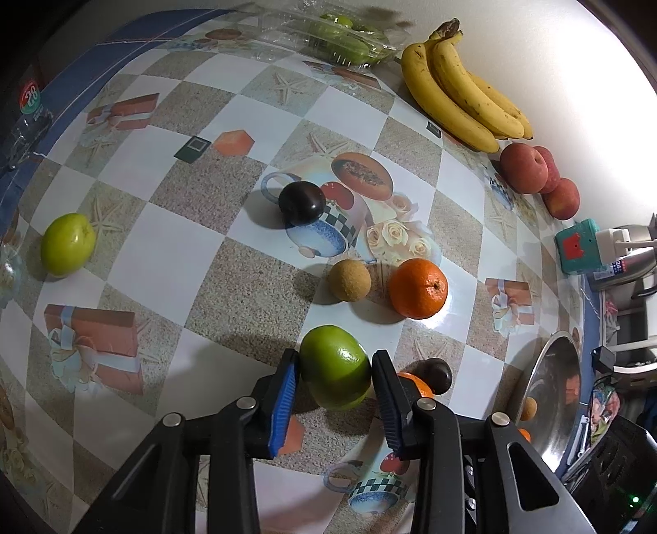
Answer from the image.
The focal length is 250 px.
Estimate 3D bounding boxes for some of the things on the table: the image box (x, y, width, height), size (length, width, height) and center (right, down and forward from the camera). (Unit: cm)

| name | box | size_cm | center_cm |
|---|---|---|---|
| dark purple round fruit | [278, 181, 48, 45] | [2.8, 2.4, 2.2] | [-1.8, -3.7, 15.5] |

